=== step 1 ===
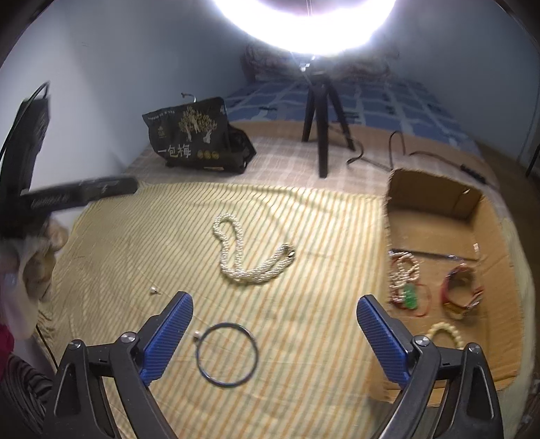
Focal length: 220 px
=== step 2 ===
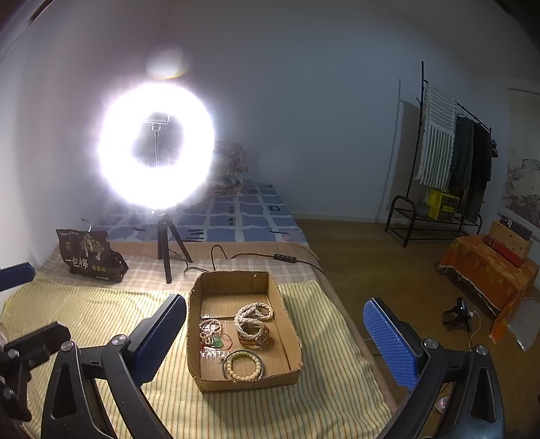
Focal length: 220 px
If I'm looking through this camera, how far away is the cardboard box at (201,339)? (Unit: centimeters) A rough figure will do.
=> 35
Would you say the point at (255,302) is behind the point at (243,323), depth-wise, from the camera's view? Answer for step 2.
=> Yep.
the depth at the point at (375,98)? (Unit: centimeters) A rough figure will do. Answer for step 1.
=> 65
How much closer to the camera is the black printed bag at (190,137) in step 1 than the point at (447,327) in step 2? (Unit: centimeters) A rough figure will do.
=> 34
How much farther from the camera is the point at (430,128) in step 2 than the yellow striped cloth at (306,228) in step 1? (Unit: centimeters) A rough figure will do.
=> 107
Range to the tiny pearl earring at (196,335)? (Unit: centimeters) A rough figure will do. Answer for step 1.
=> 20
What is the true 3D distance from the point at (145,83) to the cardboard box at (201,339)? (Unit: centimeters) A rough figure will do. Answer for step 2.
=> 169
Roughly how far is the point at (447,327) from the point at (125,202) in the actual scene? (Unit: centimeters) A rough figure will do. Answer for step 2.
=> 195
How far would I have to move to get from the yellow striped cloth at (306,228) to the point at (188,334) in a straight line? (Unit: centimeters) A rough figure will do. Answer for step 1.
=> 20
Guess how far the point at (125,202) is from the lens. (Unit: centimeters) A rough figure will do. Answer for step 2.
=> 110
